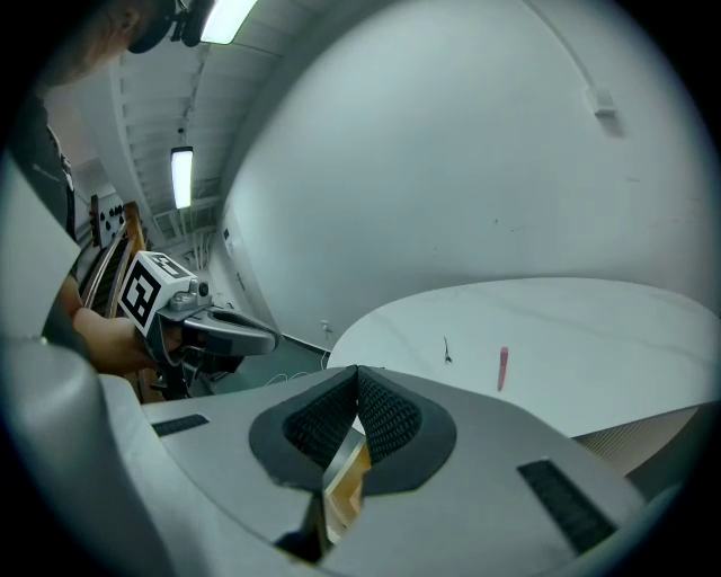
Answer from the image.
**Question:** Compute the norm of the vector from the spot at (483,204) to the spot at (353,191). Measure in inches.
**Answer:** Taking depth into account, the spot at (483,204) and the spot at (353,191) are 23.5 inches apart.

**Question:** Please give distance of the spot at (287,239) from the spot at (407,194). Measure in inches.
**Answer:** The distance separating the spot at (287,239) and the spot at (407,194) is roughly 40.9 inches.

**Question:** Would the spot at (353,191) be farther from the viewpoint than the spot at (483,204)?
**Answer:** yep

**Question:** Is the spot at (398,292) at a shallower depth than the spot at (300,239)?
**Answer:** yep

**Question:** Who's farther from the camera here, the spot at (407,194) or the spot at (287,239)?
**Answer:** Of the pair the spot at (407,194) and the spot at (287,239), the one farther out is the spot at (287,239).

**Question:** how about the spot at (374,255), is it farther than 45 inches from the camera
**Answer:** nope

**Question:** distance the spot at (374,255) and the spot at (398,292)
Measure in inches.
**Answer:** distance from the spot at (374,255) to the spot at (398,292) is roughly 9.1 inches

